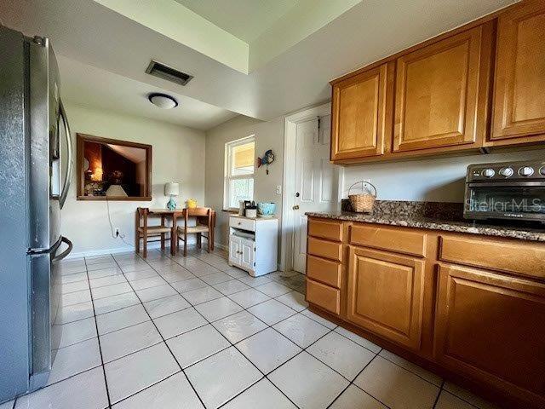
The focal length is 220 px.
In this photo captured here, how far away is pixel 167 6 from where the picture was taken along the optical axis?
1.52m

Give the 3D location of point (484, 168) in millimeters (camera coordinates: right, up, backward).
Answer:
(1224, 209, -1280)

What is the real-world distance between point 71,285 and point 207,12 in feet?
9.68

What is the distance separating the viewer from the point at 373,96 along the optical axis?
68.7 inches

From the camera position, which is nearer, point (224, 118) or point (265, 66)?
point (265, 66)

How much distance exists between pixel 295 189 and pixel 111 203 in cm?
312

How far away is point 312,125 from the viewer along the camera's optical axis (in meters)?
2.80

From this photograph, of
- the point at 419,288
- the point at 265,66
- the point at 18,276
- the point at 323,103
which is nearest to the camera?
the point at 18,276

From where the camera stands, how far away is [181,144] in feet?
14.6

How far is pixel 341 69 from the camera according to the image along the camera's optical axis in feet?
6.13

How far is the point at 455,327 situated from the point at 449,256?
387 millimetres

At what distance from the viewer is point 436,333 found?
127 cm

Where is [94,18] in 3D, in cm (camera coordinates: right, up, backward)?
(-111, 116, -138)

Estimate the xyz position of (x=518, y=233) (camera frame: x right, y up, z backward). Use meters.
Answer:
(1.13, -0.13, -1.01)

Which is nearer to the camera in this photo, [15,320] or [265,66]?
[15,320]

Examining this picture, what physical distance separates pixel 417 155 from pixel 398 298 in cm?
101

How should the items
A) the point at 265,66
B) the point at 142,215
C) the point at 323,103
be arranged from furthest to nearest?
the point at 142,215, the point at 323,103, the point at 265,66

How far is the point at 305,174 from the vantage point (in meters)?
2.88

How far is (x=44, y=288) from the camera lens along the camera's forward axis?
1105 mm

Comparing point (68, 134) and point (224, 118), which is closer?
point (68, 134)

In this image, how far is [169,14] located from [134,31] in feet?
0.88

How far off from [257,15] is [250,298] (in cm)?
243

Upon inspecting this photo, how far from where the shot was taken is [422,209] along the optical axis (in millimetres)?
1784
